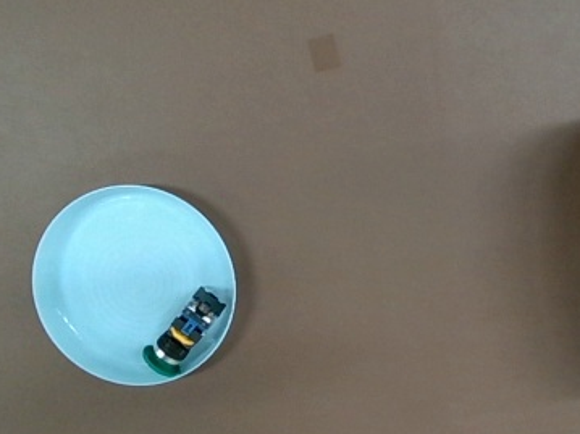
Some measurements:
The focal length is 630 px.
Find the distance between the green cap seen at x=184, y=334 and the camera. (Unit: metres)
approx. 0.557 meters
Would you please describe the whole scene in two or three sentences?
The camera looks down on a mostly bare brown surface, with a light blue round plate at the lower left. A small component with a green round end and black, blue and orange sections lies near the plate's lower right edge. There is also a small tan square patch near the top of the view, and a dark shadowy area at the right edge.
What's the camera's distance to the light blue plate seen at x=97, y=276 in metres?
approx. 0.597 meters
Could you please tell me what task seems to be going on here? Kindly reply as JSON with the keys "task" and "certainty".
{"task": "possibly picking up the small green-ended component from the light blue plate, or having just placed it there", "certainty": "low"}
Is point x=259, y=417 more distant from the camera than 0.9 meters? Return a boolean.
false
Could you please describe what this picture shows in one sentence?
A round, light blue plate sits on a plain brown surface, holding a small device with a green end and black, blue and orange parts.
